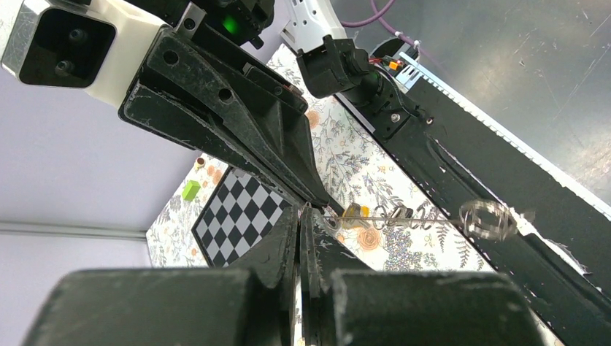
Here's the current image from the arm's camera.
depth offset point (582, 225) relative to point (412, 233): -119 millimetres
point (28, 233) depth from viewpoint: 765 millimetres
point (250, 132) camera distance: 170 millimetres
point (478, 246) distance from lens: 392 millimetres
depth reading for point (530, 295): 348 millimetres
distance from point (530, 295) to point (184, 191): 782 millimetres
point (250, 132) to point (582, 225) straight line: 374 millimetres
